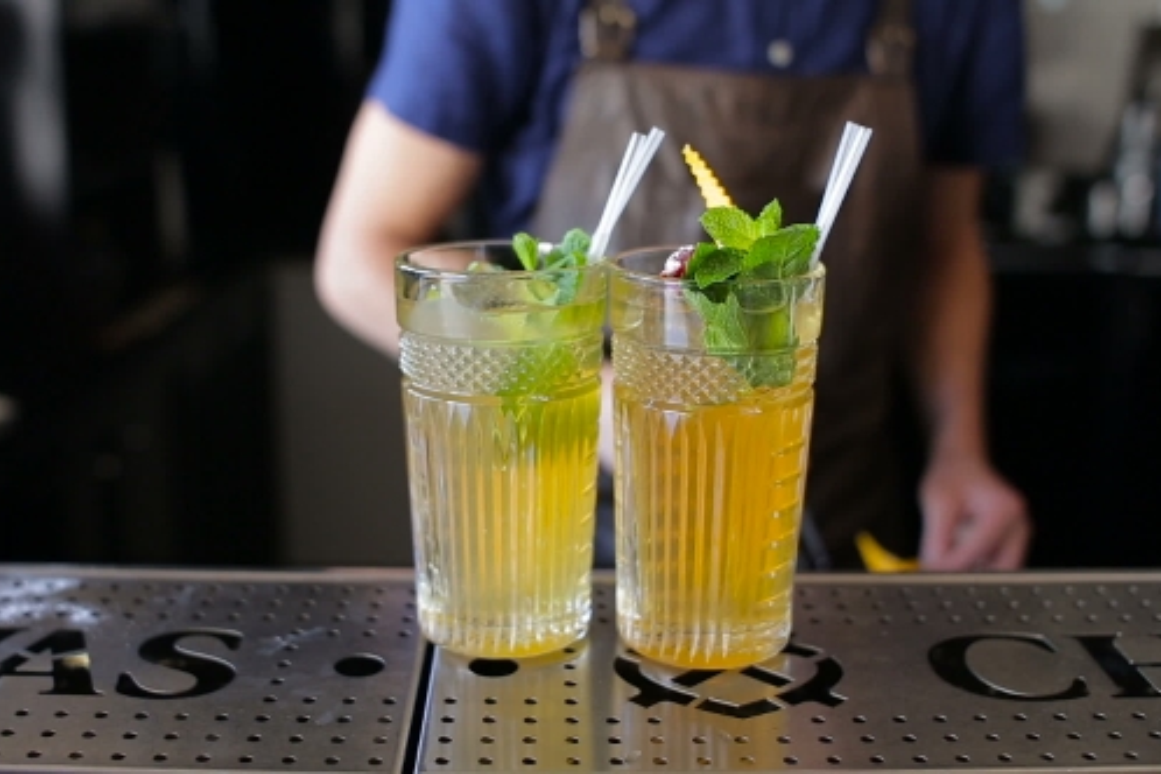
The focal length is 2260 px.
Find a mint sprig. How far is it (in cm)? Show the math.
Position in the image: (749, 299)
Opposite edges: (747, 213), (754, 385)
Span in pixels = √((754 − 747)² + (385 − 213)²) = 172 px
True span ≈ 6.1 cm
Distance = focal length × true span / span in pixels = 2260 × 6.1 / 172 = 80.2 cm
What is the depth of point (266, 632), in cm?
88.4
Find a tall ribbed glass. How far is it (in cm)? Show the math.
Position in the image: (709, 465)
Opposite edges: (667, 250), (705, 665)
Span in pixels = √((705 − 667)² + (665 − 250)²) = 417 px
True span ≈ 15.4 cm
Distance = focal length × true span / span in pixels = 2260 × 15.4 / 417 = 83.5 cm
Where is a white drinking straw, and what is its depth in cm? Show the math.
Position in the image: (840, 180)
Opposite edges: (812, 264), (859, 127)
Span in pixels = √((859 − 812)² + (264 − 127)²) = 145 px
True span ≈ 5.1 cm
Distance = focal length × true span / span in pixels = 2260 × 5.1 / 145 = 79.5 cm
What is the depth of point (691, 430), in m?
0.824
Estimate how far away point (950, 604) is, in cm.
91.5
